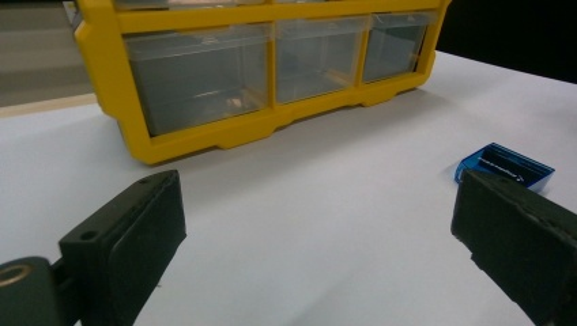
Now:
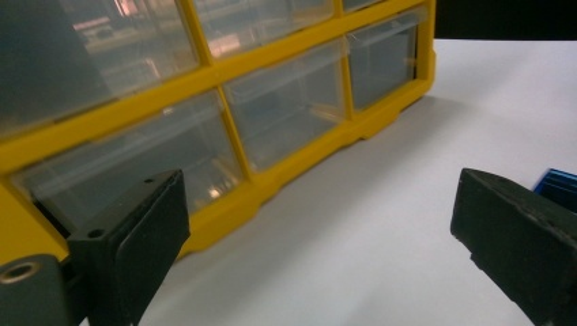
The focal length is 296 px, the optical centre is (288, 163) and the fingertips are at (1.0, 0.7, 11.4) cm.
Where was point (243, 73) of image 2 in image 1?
[292, 17]
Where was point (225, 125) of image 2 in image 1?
[267, 53]
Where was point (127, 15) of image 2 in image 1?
out of view
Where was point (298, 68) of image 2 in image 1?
[332, 28]
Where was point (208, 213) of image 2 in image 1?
[234, 122]
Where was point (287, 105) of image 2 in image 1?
[307, 67]
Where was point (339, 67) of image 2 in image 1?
[360, 39]
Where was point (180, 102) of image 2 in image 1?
[243, 24]
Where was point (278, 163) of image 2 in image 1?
[294, 102]
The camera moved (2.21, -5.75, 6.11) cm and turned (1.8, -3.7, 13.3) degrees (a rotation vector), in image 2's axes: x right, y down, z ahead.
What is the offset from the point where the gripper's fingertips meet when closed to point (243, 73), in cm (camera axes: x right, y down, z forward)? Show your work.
Match in image 1: (292, 17)
Lens distortion: small
Corrected for the turn = (292, 17) rotated by (-1.8, 3.7, -13.3) degrees = (279, 29)
Parallax in y = 29 − 73 = -44 px
Pixels from centre = 29 − 163 = -134 px
Depth = (focal length × move down − pixels from centre × move ahead) ÷ parallax = (296 × (-5.75) − (-134) × 6.11) ÷ (-44) = (-1702 − (-818.74)) ÷ (-44) = -883.26 ÷ (-44) = 20.1 cm
Right of the camera = (x − centre x) × depth ÷ focal length = (243 − 288) × 20.1 ÷ 296 = -3.1 cm
Down from the camera = (y − centre y) × depth ÷ focal length = (73 − 163) × 20.1 ÷ 296 = -6.1 cm
Offset = (right, down, depth) − fingertips = (-3.1, -6.1, 20.1) − (1.0, 0.7, 11.4) = (-4.1, -6.8, 8.7) cm
Between the fingers? no
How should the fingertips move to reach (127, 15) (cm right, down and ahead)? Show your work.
Match in image 1: out of view, so can't triangulate
Depth by eye ≈ 15.9 cm
Right of the camera ≈ -8.8 cm
Down from the camera ≈ -8.0 cm
Offset = (right, down, depth) − fingertips = (-8.8, -8.0, 15.9) − (1.0, 0.7, 11.4) = (-9.8, -8.7, 4.5) cm
Between the fingers? no
